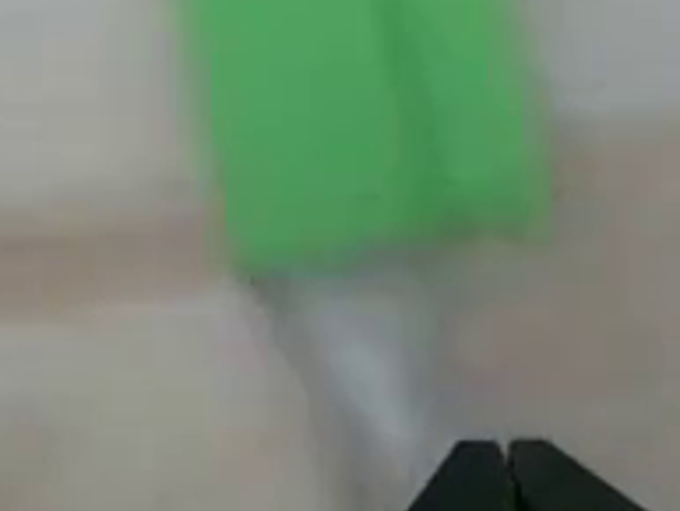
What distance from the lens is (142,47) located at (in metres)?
0.128

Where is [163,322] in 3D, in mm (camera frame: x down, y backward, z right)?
(7, -127, -19)

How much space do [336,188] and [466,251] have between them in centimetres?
1.5

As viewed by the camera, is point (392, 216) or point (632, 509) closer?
point (632, 509)

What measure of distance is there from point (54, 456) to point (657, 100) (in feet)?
0.251

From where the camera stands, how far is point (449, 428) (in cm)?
12.0

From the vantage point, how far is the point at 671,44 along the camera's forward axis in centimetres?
11.5

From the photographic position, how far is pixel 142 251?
0.419ft

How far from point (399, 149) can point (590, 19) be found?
0.024m

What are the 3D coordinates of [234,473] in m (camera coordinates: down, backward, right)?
(0.024, -0.125, -0.011)

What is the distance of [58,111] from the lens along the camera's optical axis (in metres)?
0.130

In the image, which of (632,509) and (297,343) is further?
(297,343)

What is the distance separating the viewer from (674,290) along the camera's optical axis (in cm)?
11.5

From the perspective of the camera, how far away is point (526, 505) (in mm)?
88

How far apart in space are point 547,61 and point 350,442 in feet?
0.148

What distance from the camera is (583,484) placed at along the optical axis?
0.093 m

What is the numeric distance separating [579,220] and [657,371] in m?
0.017

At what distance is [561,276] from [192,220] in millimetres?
41

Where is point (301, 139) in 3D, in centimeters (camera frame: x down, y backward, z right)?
(-1.2, -12.3, -0.4)

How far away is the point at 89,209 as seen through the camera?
129mm

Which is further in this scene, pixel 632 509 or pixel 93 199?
pixel 93 199
